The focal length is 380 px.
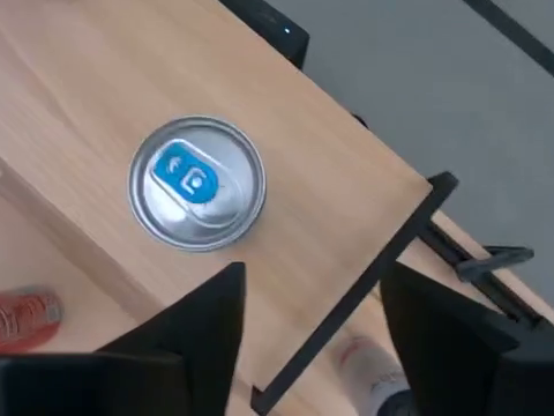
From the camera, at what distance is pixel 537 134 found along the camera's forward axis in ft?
4.48

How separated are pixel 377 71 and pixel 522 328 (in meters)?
1.44

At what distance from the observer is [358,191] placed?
11.07 inches

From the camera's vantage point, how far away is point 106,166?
0.28 metres

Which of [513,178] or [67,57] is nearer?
[67,57]

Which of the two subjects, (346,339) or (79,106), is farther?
(346,339)

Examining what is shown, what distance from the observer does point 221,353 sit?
0.08 m

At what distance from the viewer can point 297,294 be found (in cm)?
27.2

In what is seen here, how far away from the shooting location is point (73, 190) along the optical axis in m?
0.27

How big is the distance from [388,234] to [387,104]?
1.19m

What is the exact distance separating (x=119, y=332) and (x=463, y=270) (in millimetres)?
380

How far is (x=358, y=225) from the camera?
279mm

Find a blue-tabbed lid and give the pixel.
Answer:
(197, 183)

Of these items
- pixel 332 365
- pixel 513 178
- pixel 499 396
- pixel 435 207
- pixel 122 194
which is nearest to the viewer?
pixel 499 396

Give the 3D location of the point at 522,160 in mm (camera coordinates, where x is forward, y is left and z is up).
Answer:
(1353, -901, 175)

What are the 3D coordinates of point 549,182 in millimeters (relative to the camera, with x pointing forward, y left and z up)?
(1349, -1002, 95)

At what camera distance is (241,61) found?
0.29m

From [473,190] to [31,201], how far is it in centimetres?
134.4
